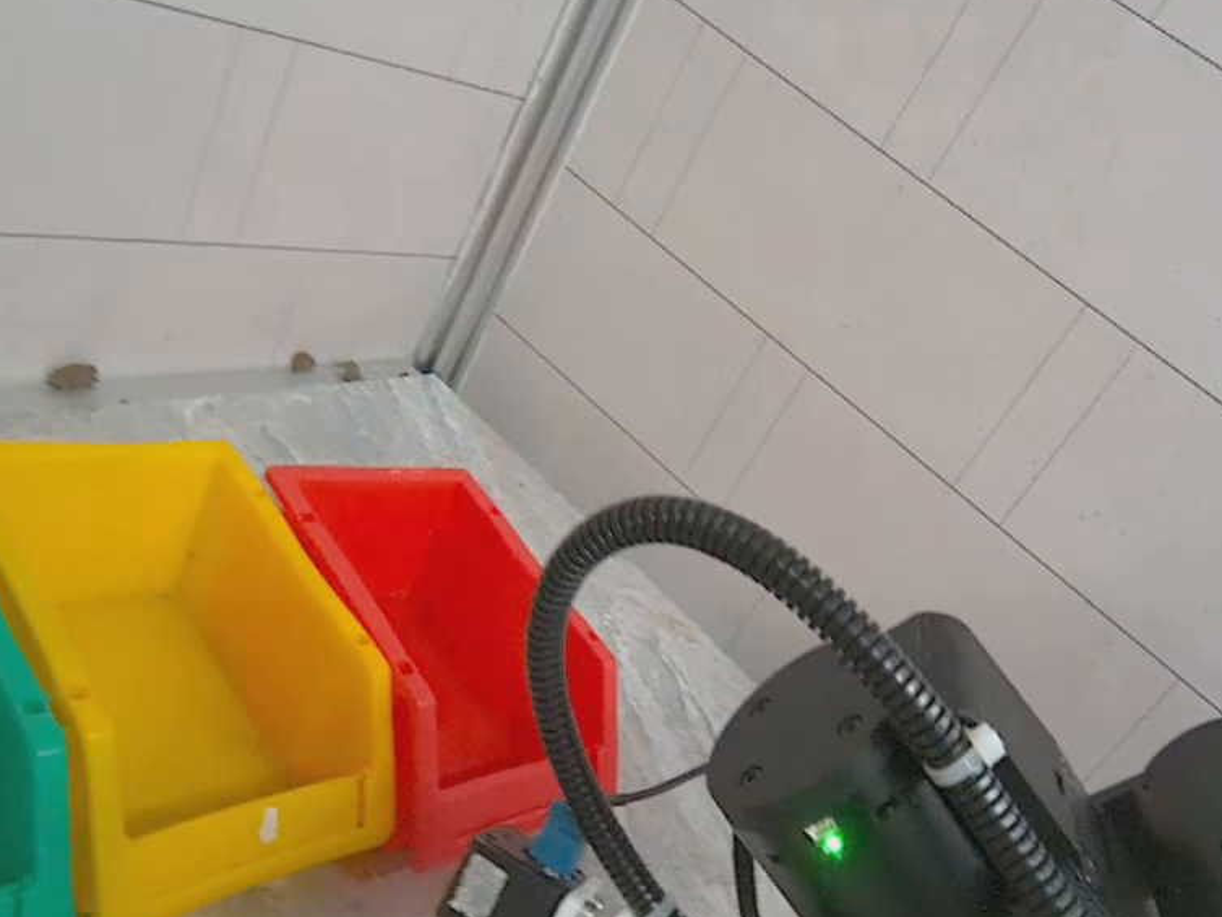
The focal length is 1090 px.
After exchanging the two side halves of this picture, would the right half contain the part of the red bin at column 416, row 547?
yes

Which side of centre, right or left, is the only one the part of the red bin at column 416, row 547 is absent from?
right

